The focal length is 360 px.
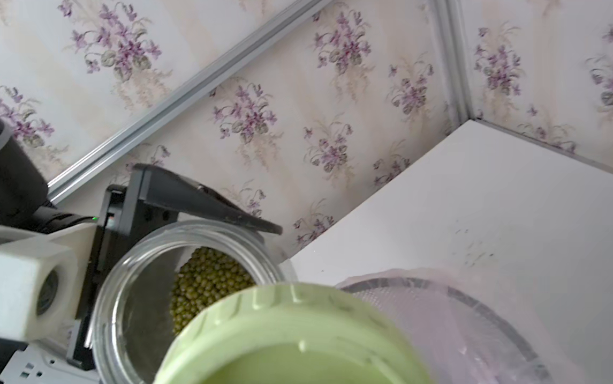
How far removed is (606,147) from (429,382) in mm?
726

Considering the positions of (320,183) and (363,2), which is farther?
(320,183)

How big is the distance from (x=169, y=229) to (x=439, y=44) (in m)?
0.781

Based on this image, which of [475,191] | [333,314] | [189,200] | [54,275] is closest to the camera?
[333,314]

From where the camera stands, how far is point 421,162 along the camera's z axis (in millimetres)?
826

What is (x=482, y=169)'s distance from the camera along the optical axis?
730mm

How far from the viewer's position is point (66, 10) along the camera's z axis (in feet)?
1.769

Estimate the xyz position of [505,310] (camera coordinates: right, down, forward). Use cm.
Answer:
(13.9, 7.8, 25.1)

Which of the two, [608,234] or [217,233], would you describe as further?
[608,234]

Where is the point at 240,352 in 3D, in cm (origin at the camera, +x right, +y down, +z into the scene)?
(-1.4, 3.2, 7.5)

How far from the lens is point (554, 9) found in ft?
1.932

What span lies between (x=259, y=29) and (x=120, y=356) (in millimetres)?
574

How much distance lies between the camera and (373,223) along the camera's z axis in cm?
75.8

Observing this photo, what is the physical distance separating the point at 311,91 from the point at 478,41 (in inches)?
13.62

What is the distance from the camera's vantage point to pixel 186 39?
0.612 meters

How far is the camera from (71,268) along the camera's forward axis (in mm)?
153

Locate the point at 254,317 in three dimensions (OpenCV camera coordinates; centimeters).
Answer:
(-1.1, 2.5, 7.5)

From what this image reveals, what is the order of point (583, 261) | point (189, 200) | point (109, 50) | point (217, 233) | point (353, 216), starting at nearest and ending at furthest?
point (217, 233) < point (189, 200) < point (583, 261) < point (109, 50) < point (353, 216)

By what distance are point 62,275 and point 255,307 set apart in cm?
11.9

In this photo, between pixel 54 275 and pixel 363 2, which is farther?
pixel 363 2

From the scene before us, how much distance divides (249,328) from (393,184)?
0.773 metres

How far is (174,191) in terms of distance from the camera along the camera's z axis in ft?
0.670

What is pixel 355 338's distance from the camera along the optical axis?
0.251 feet
